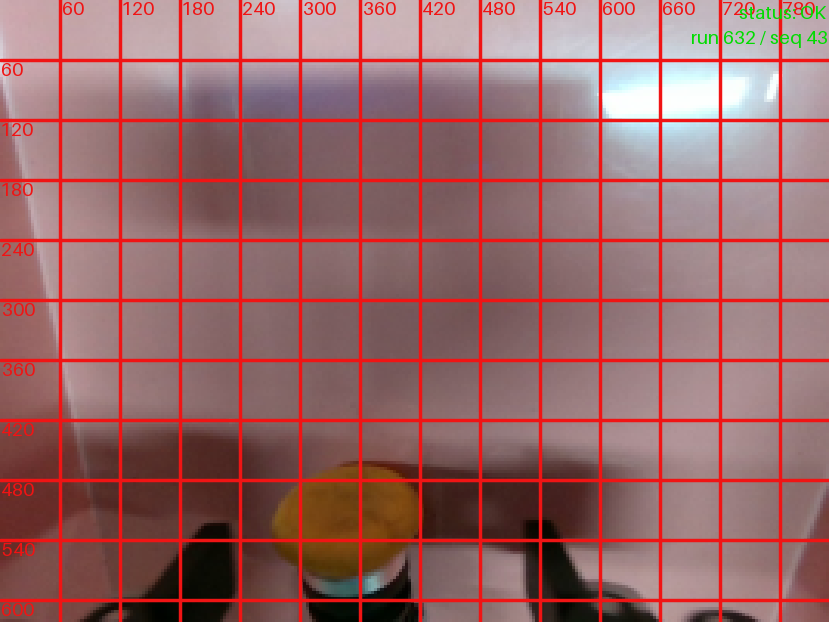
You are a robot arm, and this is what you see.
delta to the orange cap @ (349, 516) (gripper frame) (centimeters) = left: 0.7; up: 1.5; back: 1.5
